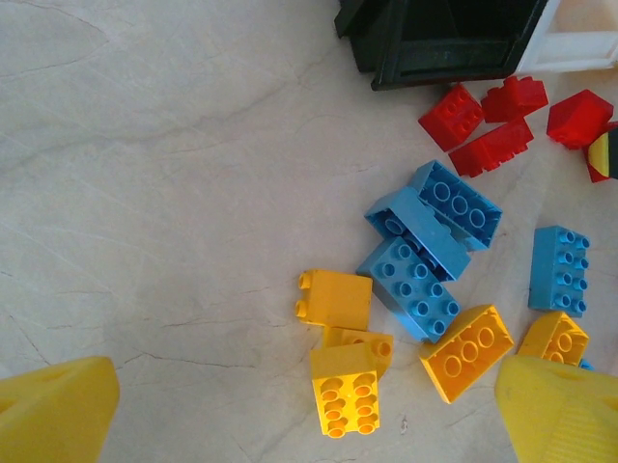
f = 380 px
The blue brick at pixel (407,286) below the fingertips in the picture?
no
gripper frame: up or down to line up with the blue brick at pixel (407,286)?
down
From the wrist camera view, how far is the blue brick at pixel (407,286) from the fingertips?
151 mm
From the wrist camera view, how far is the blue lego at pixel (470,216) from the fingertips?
211 mm
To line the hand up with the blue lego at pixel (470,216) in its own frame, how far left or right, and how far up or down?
right 116 mm, down 33 mm
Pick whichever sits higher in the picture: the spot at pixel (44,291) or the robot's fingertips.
the spot at pixel (44,291)
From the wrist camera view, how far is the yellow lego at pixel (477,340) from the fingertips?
188 mm
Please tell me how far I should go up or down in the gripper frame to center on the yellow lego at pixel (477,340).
down 95 mm
